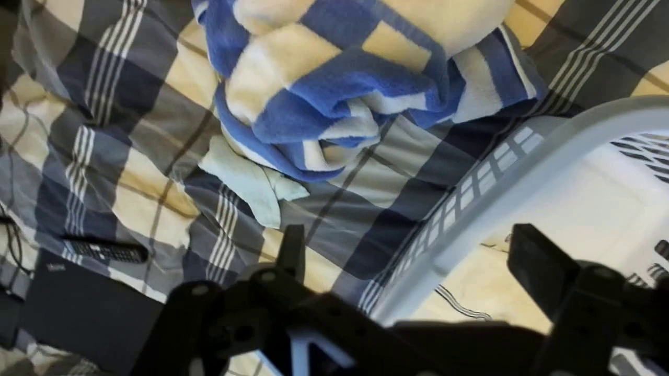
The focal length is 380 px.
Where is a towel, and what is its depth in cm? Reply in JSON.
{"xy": [331, 64], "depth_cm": 38.3}
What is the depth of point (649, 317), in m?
0.110
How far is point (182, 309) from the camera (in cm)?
10.0
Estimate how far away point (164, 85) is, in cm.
58.9
